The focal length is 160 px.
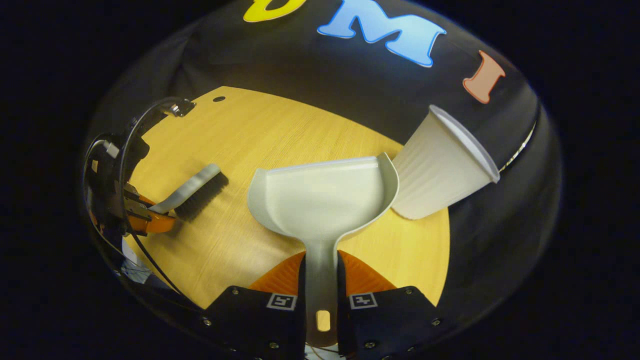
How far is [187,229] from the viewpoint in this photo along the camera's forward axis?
0.616 feet

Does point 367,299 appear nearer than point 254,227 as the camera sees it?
Yes

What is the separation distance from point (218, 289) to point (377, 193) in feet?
0.817

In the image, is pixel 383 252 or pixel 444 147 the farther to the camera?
pixel 383 252

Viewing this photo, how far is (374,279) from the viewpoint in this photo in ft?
0.288

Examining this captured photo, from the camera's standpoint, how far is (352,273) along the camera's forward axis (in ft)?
0.320

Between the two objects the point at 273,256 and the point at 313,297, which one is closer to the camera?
the point at 313,297

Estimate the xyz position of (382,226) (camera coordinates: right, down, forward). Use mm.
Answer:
(117, 60, 268)

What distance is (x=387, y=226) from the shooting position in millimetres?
269

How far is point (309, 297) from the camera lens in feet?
0.307

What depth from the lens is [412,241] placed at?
0.865 feet

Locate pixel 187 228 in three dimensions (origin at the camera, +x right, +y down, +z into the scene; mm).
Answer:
(-196, 57, 188)

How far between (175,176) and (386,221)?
410 millimetres

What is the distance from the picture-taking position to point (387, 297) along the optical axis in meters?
0.063

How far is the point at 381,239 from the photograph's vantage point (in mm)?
253

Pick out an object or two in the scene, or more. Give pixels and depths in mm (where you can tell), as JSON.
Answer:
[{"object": "broom", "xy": [195, 192]}, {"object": "table", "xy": [240, 140]}, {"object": "white ribbed disposable cup", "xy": [442, 167], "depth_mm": 168}]

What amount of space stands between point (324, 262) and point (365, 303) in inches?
2.26

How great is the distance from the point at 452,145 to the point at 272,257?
0.283 meters
